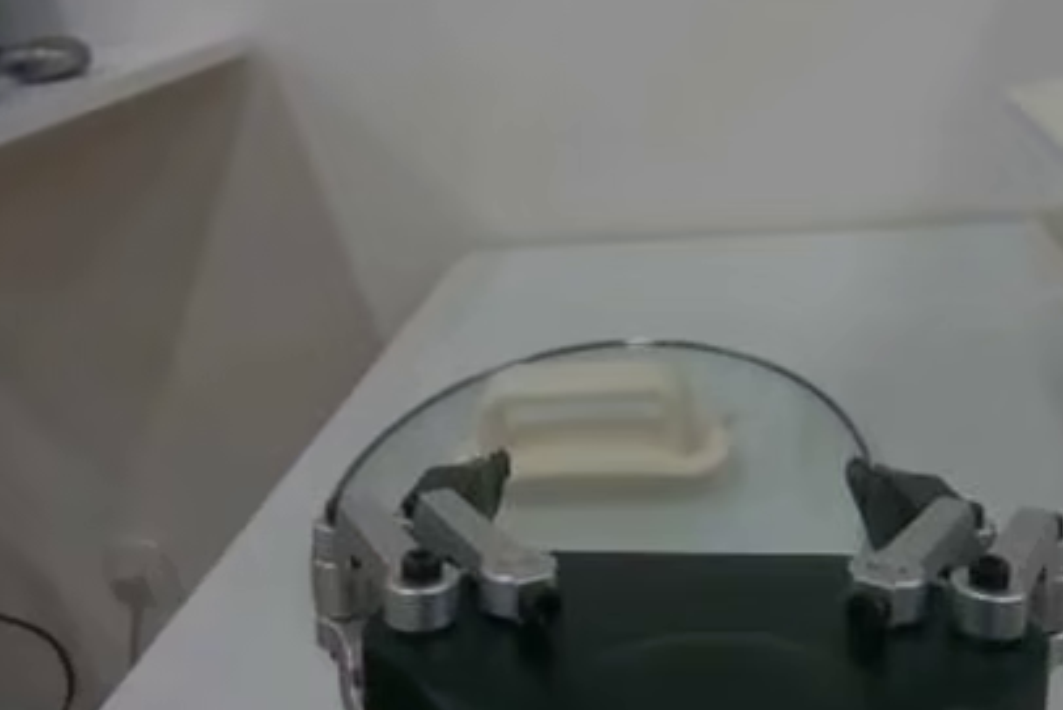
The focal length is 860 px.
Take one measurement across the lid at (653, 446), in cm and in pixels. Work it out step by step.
Physical size ≈ 27.8 cm
Edge pixels: (373, 446), (867, 446)
Size in pixels = 867 − 373 = 494 px
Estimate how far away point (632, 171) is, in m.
0.722
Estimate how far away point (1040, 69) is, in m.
0.641
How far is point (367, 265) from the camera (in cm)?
79.7
